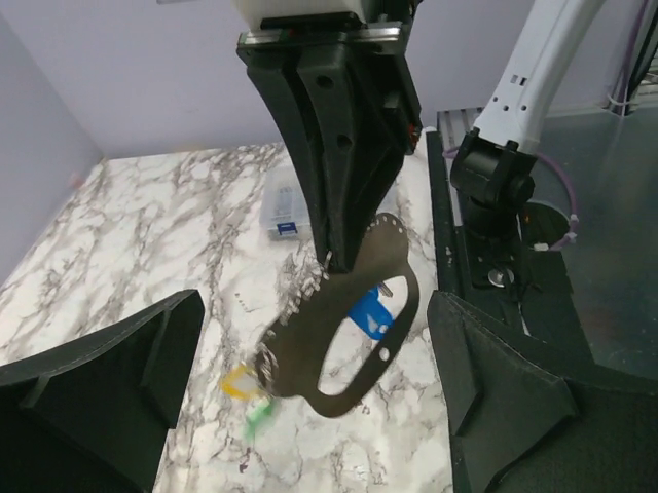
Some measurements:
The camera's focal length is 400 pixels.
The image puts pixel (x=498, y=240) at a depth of 534 mm.
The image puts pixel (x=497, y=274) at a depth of 505 mm.
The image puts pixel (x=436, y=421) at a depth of 409 mm.
